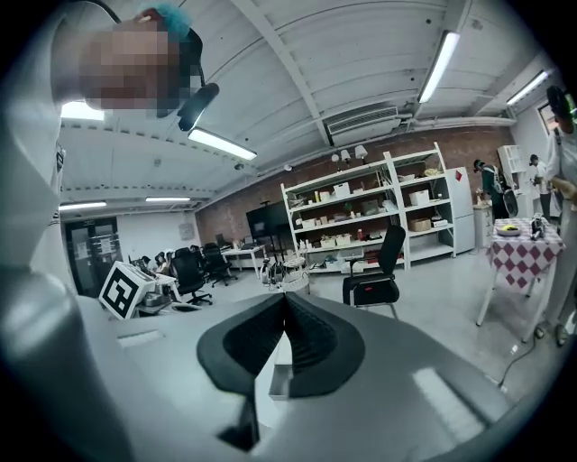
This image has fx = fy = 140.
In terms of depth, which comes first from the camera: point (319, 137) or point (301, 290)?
point (301, 290)
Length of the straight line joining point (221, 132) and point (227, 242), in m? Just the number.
3.50
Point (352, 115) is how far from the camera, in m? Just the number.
1.79
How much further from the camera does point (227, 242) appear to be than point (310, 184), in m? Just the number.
1.93
